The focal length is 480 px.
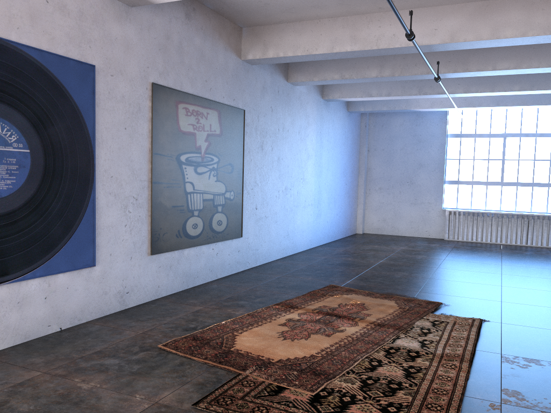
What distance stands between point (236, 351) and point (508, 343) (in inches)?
106

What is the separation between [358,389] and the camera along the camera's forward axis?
11.7 ft

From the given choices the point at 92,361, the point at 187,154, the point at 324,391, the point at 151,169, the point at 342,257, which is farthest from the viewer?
the point at 342,257

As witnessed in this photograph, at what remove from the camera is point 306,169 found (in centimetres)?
1048

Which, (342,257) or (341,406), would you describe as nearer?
(341,406)

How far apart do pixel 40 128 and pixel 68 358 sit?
2.11 meters

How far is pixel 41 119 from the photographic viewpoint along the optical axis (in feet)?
14.5

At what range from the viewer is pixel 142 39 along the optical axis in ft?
18.4

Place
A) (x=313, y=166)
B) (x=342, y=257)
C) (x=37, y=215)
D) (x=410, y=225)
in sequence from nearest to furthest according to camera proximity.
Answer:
(x=37, y=215) → (x=342, y=257) → (x=313, y=166) → (x=410, y=225)

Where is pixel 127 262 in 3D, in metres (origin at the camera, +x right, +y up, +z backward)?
(-1.97, -0.53, -5.57)

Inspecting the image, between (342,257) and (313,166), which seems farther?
(313,166)

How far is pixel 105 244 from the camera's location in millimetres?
5244

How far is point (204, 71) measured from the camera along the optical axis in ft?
22.2

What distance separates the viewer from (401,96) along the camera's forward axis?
34.4ft

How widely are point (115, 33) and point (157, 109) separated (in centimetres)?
100

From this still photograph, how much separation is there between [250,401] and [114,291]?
2.75m

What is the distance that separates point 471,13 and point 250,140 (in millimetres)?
3838

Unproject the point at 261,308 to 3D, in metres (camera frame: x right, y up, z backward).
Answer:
(-0.41, -1.09, -5.64)

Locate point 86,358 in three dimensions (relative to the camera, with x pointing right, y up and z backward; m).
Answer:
(-1.78, -1.21, -4.06)

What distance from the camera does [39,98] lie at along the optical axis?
4.39 m

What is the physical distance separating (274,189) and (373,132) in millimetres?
6253

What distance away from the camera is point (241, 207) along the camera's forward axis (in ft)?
26.0

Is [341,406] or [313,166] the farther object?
[313,166]
